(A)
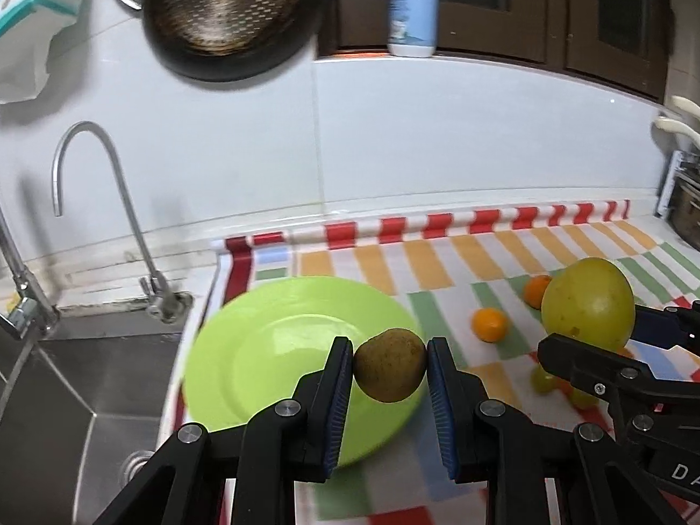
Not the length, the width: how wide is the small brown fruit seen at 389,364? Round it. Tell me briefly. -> The width across the small brown fruit seen at 389,364 works out to 3 cm.
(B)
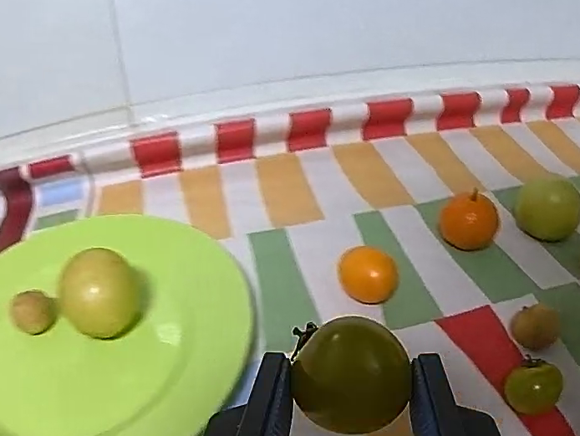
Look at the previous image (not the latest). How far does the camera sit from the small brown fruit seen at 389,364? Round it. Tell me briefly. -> Looking through the camera, the small brown fruit seen at 389,364 is about 11 cm away.
